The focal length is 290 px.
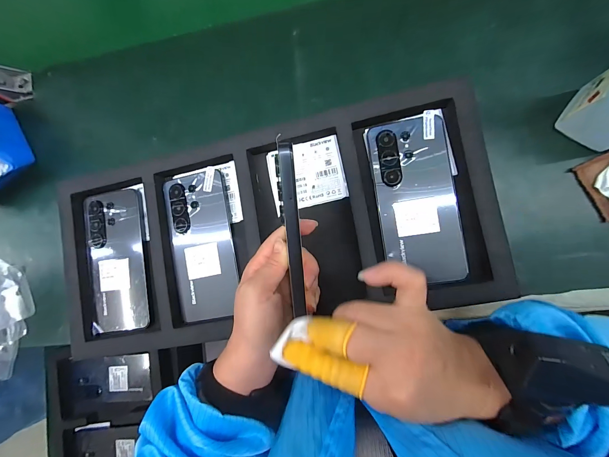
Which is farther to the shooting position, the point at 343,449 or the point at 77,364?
the point at 77,364

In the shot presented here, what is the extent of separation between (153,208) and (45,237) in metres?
0.185

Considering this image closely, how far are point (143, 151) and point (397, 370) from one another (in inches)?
14.99

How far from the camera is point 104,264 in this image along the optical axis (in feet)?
1.188

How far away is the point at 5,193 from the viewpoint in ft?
1.369

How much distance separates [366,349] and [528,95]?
0.319m

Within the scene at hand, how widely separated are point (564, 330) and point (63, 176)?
21.78 inches

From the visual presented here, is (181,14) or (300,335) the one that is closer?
(300,335)

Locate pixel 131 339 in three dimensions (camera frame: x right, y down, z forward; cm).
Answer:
(-19.9, 12.8, 33.1)

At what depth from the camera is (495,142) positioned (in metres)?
0.304

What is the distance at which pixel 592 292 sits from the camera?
0.278 metres

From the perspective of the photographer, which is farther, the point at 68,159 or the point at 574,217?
the point at 68,159

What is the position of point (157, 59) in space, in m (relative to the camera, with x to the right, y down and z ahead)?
(-0.197, -0.226, 0.384)

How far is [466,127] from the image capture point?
0.279 meters

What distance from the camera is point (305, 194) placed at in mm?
321

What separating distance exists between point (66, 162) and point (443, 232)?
0.491 metres

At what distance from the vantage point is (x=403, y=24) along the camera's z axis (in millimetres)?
316

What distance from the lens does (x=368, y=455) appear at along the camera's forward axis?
0.191 m

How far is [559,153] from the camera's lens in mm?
293

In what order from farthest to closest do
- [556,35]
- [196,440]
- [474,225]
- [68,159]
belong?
[68,159] → [556,35] → [474,225] → [196,440]

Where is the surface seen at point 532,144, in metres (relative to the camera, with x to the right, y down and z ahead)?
(0.238, -0.088, 0.300)

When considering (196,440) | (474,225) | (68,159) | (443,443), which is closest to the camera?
(443,443)

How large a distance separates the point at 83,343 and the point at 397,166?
1.355 feet
